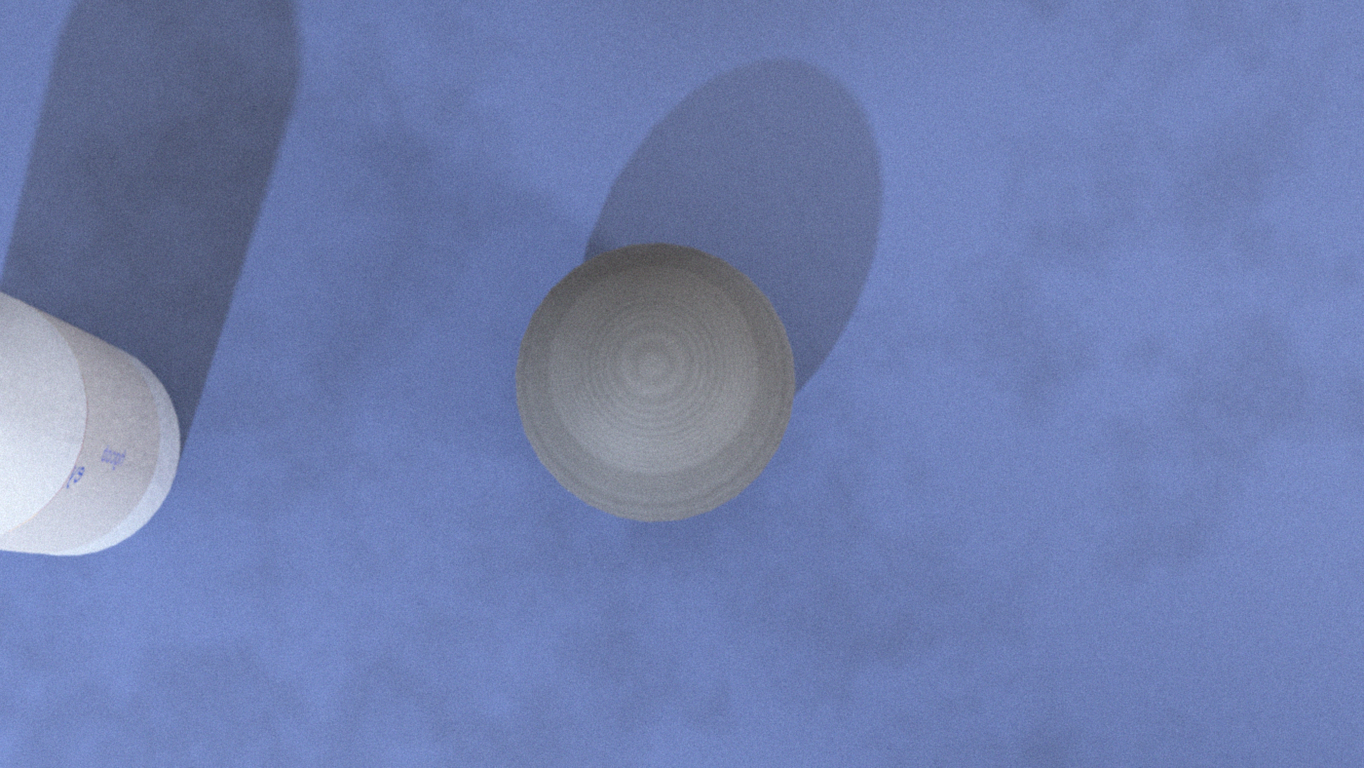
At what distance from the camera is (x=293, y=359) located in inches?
15.66

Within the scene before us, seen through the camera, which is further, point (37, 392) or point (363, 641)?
point (363, 641)

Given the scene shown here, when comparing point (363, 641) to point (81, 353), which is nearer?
point (81, 353)

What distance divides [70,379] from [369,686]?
0.097 metres

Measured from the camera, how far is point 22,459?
318 mm

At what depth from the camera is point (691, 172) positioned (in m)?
0.402

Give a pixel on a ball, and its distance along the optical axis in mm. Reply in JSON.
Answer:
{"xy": [655, 382], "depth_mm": 342}

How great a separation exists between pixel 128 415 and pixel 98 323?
47 millimetres

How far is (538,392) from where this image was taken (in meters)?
0.353

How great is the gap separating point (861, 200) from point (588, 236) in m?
0.058

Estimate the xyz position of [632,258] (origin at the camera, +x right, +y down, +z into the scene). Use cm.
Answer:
(-0.9, -2.3, 35.6)

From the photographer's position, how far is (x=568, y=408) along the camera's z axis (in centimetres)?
34.8

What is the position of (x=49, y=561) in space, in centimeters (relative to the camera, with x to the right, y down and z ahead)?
(-13.1, 3.7, 39.3)

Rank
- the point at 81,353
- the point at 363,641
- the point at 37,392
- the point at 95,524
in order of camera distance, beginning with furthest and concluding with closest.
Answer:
1. the point at 363,641
2. the point at 95,524
3. the point at 81,353
4. the point at 37,392

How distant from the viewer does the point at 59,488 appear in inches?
13.11

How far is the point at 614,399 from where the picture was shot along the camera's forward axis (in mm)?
343

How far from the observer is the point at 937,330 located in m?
0.398

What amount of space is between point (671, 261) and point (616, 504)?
1.84 inches
